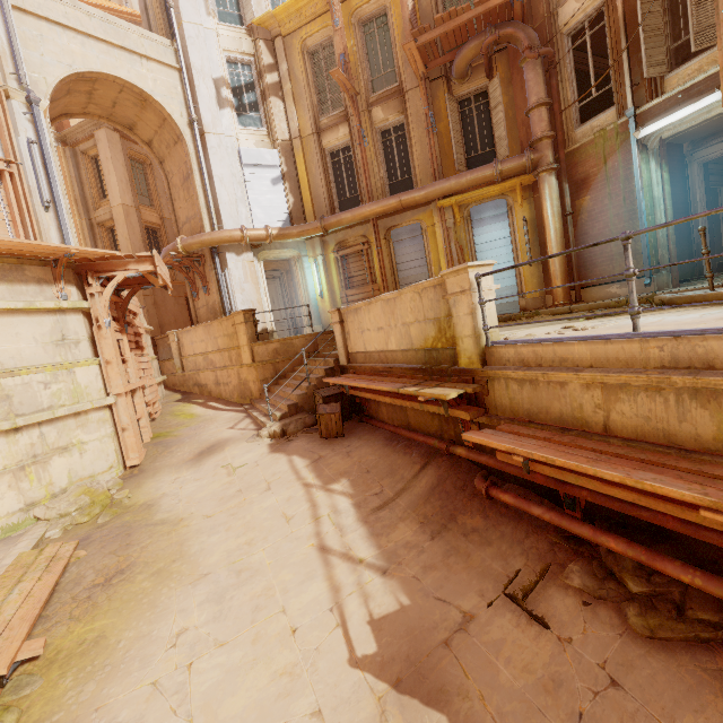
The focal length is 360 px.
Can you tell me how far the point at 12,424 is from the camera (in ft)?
21.4

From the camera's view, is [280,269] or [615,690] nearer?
[615,690]

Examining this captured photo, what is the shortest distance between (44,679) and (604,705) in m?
5.37

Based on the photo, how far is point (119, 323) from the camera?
31.8 feet

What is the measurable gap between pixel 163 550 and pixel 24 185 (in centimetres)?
957

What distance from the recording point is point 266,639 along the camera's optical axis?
4.02 metres

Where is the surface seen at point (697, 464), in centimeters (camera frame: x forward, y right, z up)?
(295, 274, -84)

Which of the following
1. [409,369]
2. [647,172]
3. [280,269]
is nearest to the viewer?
[409,369]

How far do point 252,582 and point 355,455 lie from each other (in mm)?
2969

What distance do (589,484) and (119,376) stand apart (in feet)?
30.5

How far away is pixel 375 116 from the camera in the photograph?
44.8ft

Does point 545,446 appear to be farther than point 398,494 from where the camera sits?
No

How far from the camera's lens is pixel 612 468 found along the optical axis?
10.3ft

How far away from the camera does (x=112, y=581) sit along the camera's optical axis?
16.4ft

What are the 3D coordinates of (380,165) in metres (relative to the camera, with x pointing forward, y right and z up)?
(13.85, 0.71, 7.51)

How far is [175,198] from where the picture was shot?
14.9m

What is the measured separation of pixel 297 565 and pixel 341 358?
18.2 feet

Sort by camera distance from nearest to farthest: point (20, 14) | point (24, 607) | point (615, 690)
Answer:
point (615, 690)
point (24, 607)
point (20, 14)

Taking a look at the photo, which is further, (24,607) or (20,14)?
(20,14)

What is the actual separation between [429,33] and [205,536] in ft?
47.0

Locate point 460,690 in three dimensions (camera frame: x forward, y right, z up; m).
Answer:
(3.18, 0.87, -2.90)

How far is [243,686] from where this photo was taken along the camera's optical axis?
3594mm

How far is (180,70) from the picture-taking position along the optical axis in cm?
1326
